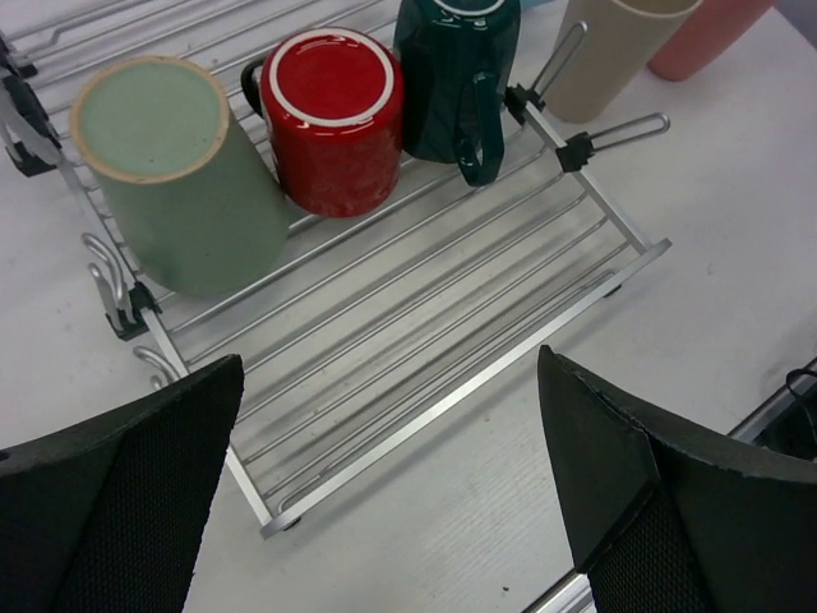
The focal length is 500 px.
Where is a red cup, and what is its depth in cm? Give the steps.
Position in the image: (327, 92)
Edges: (302, 33), (373, 207)
Size in the image = √((373 − 302)² + (207 − 33)²) = 188 px
Physical size ≈ 11.1 cm
Distance = focal length × physical size ÷ size in the image = 500 × 11.1 ÷ 188 = 29.5 cm
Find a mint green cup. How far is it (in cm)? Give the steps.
Position in the image: (194, 198)
Edges: (116, 64), (244, 285)
Size in the image = √((244 − 116)² + (285 − 64)²) = 255 px
Physical size ≈ 13.5 cm
Distance = focal length × physical size ÷ size in the image = 500 × 13.5 ÷ 255 = 26.5 cm
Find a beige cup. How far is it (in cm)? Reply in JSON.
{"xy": [628, 31], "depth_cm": 33.9}
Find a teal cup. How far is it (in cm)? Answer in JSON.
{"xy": [455, 45], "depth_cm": 27.6}
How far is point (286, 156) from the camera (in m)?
0.296
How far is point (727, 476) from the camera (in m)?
0.065
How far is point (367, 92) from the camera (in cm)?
27.8
